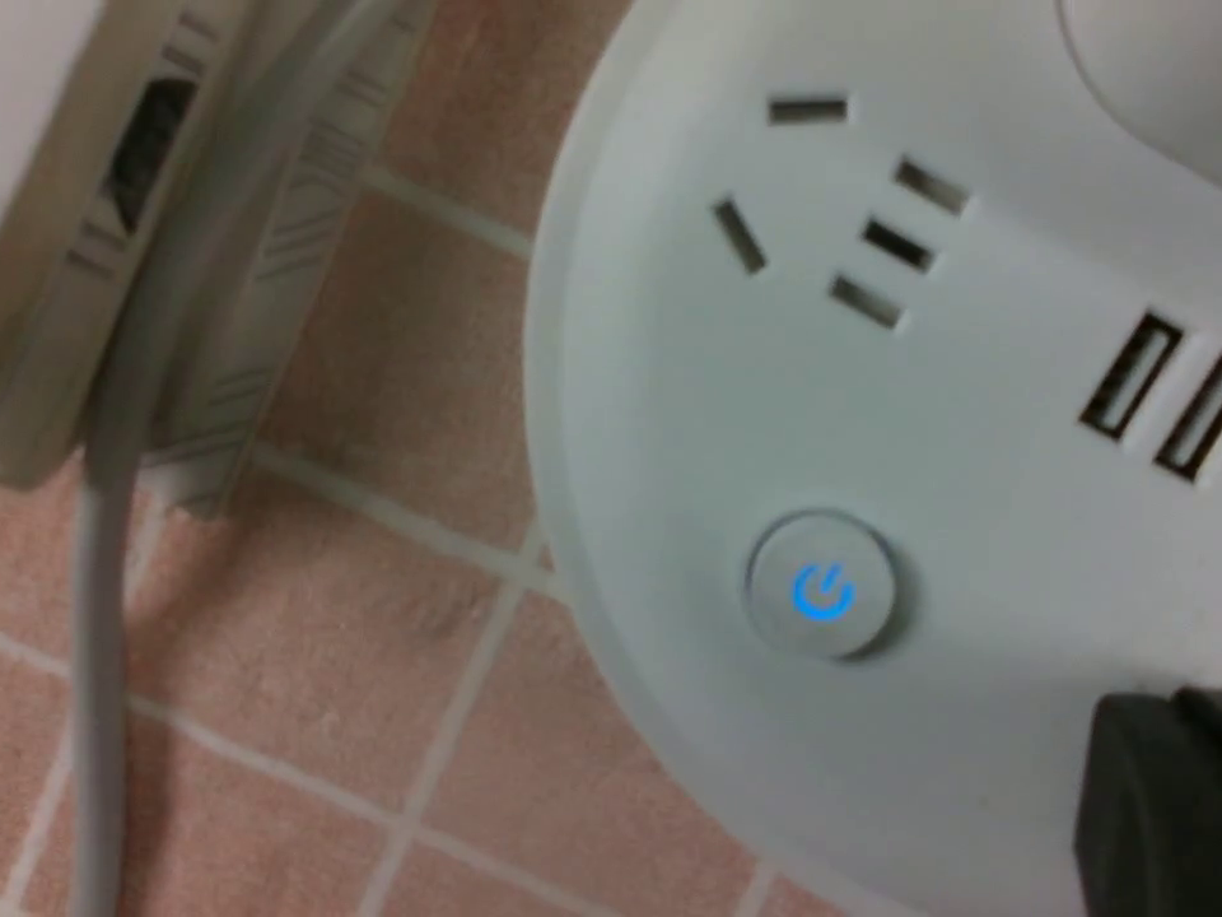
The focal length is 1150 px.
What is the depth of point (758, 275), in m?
0.115
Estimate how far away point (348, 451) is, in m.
0.151
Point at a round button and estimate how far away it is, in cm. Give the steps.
Pixel: (822, 568)
Opposite edges: (748, 568), (896, 598)
Size in the image = √((896 − 748)² + (598 − 568)²) = 151 px
Real size ≈ 1.5 cm
Depth = focal length × real size / size in the image = 1150 × 1.5 / 151 = 11.4 cm
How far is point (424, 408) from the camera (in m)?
0.149
